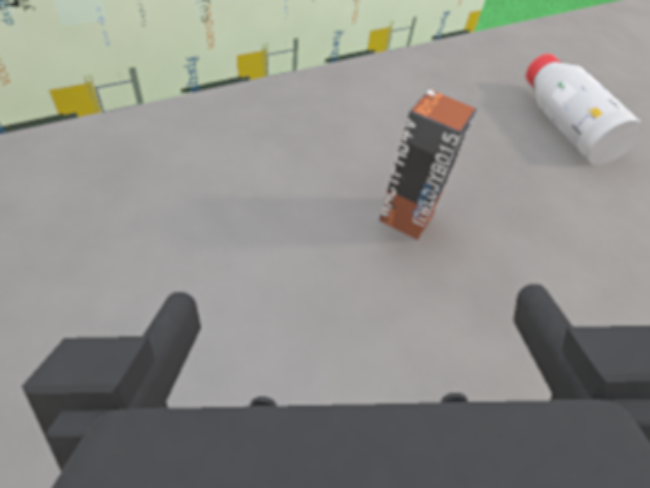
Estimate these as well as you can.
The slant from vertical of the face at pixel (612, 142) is 0 degrees.
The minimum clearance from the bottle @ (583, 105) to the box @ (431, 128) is 6 in.
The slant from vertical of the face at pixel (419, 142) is 0 degrees.
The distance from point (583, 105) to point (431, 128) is 8 in.
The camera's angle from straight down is 40 degrees.
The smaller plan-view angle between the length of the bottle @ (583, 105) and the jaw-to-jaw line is 74 degrees.
